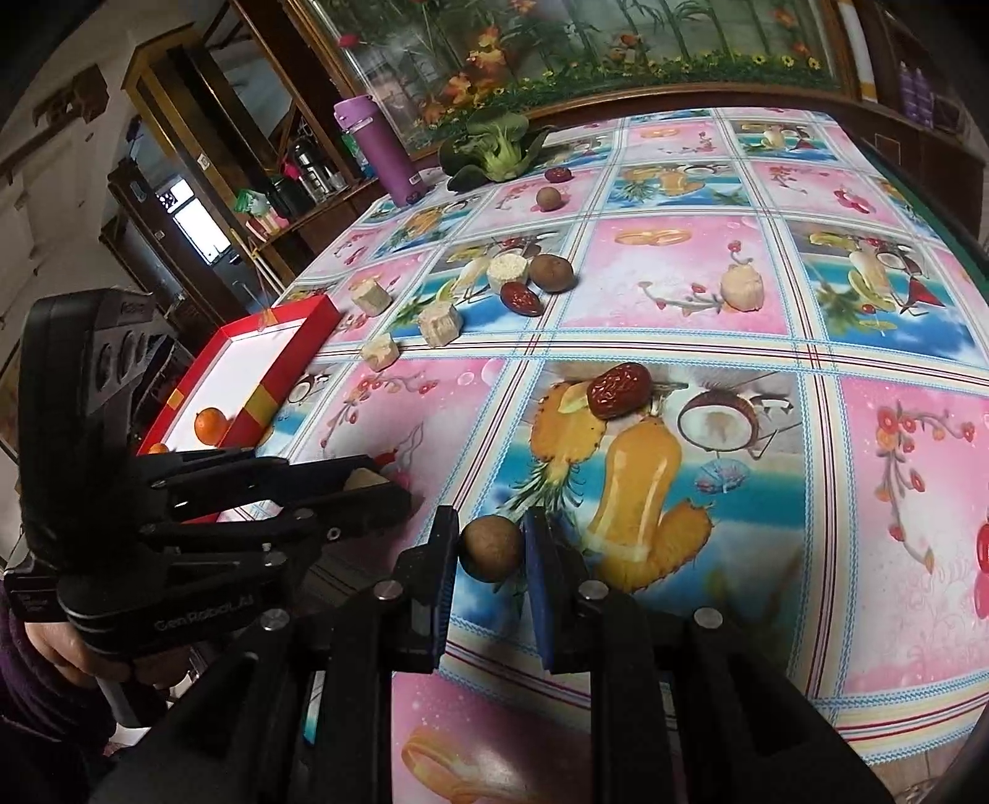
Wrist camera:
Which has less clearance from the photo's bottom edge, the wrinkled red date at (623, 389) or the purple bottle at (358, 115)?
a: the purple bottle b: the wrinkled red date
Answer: b
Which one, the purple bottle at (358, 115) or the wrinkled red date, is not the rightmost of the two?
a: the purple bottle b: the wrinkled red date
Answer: a
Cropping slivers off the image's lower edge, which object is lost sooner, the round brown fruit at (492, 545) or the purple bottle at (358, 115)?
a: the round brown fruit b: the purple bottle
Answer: a
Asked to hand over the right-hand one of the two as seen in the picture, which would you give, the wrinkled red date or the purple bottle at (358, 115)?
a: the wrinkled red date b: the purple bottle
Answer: a
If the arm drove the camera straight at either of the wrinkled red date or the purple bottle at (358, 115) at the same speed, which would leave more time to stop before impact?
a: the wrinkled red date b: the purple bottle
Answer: b
